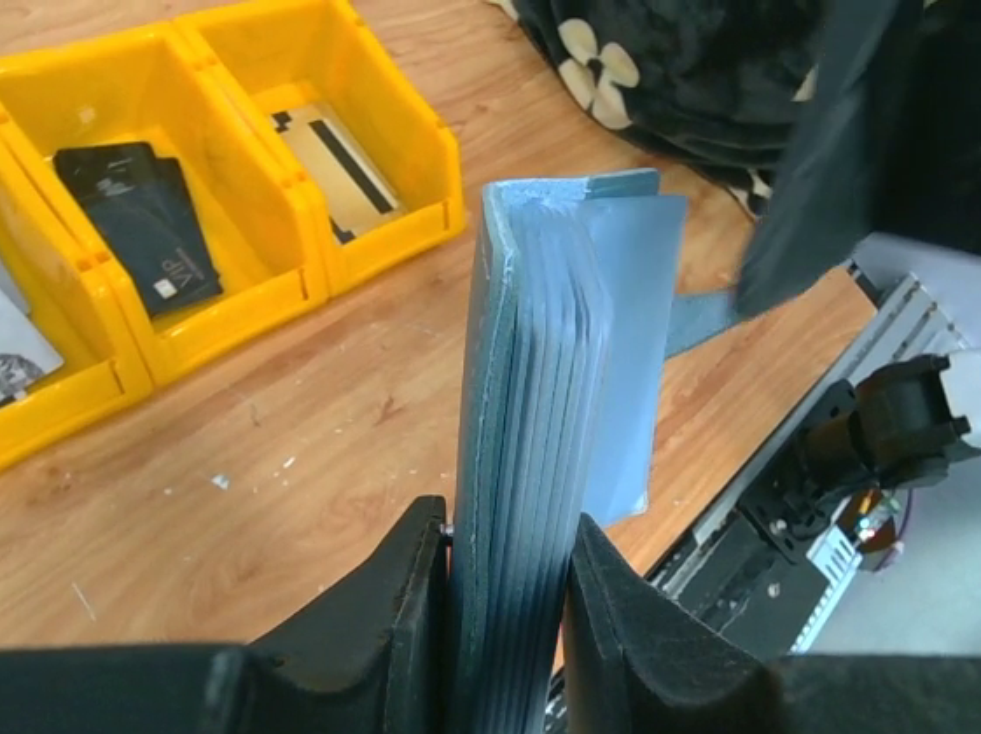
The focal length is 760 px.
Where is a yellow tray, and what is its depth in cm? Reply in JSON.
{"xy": [172, 86], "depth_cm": 45.3}
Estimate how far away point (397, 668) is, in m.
0.08
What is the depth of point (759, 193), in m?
0.72
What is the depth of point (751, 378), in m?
0.66
